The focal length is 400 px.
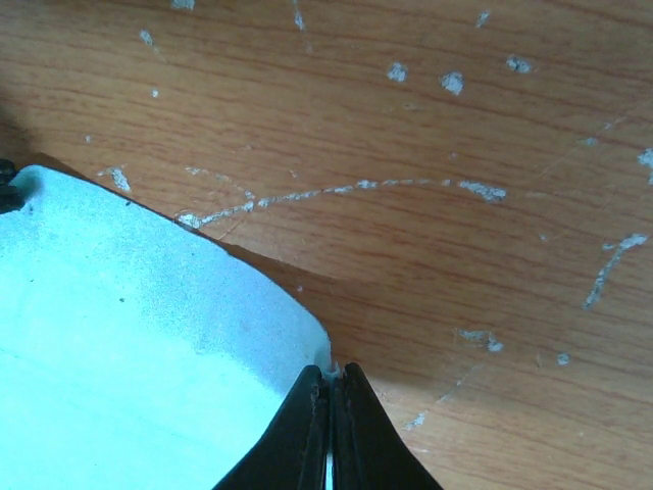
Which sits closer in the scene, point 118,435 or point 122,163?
point 122,163

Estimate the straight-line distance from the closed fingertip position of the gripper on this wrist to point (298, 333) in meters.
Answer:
0.016

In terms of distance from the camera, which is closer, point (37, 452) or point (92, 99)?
point (92, 99)

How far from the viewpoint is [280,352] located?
108 millimetres

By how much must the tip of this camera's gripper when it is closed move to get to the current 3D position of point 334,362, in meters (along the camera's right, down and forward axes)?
(0.001, -0.001, 0.011)

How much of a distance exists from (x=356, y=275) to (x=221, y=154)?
45mm

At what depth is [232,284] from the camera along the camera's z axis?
0.106 m

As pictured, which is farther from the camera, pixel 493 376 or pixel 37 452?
pixel 37 452

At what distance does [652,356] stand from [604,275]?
0.080 feet

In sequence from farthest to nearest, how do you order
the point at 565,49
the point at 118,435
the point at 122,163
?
the point at 118,435, the point at 122,163, the point at 565,49

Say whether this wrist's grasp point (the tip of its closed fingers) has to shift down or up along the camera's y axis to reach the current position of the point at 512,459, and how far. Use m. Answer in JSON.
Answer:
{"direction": "down", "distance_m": 0.026}

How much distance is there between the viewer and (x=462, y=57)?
85mm

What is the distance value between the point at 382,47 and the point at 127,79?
62mm

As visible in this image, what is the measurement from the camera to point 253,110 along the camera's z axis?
0.094 meters

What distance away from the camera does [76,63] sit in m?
0.098

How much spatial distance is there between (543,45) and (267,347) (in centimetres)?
9.6

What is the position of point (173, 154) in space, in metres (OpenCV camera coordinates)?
(-0.038, -0.022, 0.100)

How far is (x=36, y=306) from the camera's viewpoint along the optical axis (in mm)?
117

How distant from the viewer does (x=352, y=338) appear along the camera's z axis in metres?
0.105

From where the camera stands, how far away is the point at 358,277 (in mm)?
101

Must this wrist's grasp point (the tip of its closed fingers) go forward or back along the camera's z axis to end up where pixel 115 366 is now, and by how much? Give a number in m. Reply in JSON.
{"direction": "forward", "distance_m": 0.023}

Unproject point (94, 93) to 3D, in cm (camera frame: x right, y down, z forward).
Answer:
(-5.8, -3.7, 9.9)

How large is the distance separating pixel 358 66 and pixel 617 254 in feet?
0.238

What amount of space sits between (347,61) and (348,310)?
0.196 ft

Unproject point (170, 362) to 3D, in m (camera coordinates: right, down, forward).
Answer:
(-0.045, 0.035, 0.115)

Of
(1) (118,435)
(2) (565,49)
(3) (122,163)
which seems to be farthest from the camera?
(1) (118,435)

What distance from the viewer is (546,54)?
83mm
